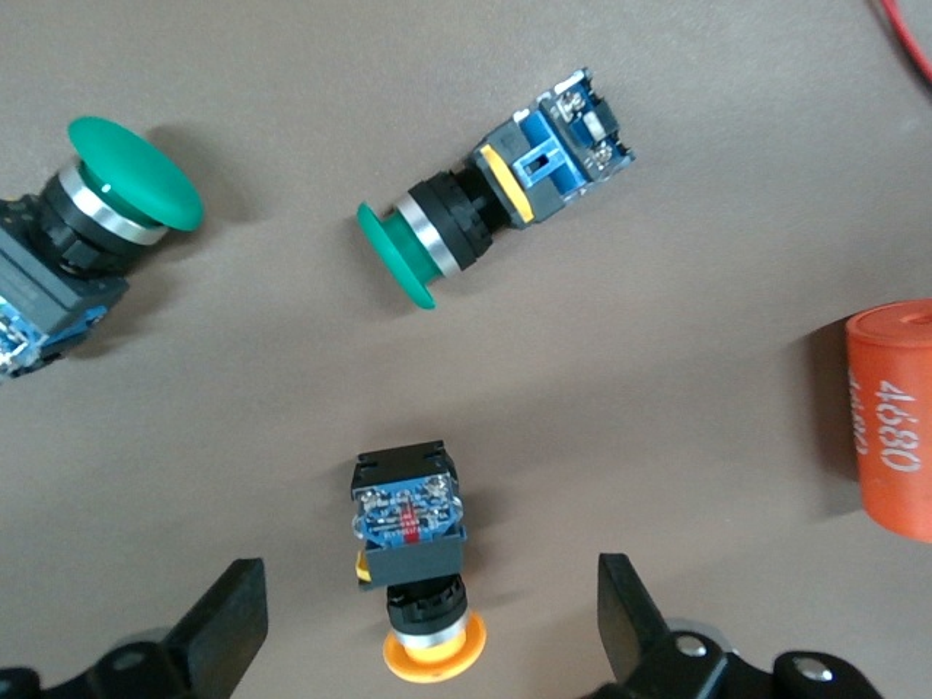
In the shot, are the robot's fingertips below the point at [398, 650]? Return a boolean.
False.

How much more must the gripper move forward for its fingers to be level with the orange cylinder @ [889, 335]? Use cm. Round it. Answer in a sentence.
The remaining forward travel before the fingers are even with the orange cylinder @ [889, 335] is 4 cm.

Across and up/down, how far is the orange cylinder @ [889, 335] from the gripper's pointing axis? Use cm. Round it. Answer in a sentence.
In the gripper frame, pointing the fingers straight at the orange cylinder @ [889, 335] calls for a shift of 16 cm right and 7 cm up.

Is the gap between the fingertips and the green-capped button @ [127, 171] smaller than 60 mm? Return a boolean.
false

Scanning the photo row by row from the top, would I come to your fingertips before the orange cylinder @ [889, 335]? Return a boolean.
False.

